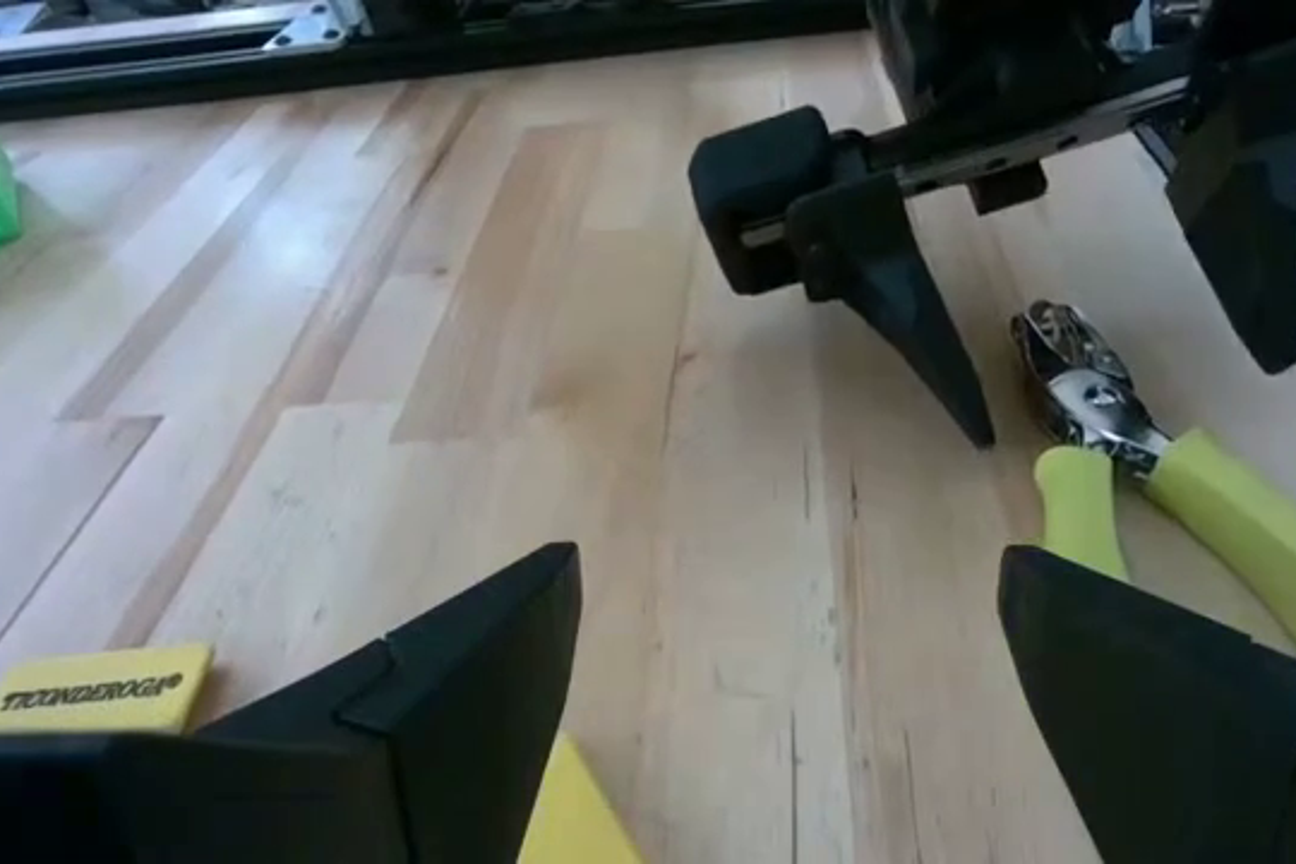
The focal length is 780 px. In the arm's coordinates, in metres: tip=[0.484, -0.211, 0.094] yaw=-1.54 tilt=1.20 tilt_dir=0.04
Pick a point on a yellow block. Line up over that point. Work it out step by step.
Yellow block: pixel (128, 692)
Going straight down, the gripper lands at: (783, 790)
Gap right in the image ≈ -0.147 m
Gap up in the image ≈ 0.025 m
Image right, in the arm's axes = (cos(yaw), sin(yaw)) = (cos(-1.54), sin(-1.54)) = (0.031, -1.000)
Image up, in the arm's axes = (-sin(yaw), cos(yaw)) = (1.000, 0.031)
Move = gap right × image right + gap up × image up = -0.147 × (0.031, -1.000) + 0.025 × (1.000, 0.031) = (0.020, 0.148) m
Goal = tip + move = (0.484, -0.211) + (0.020, 0.148) = (0.504, -0.063) m
Distance to move = √(0.020² + 0.148²) = 0.149 m
Lined up before moving (within 0.02 m)? 0.149 ≥ 0.02, so no
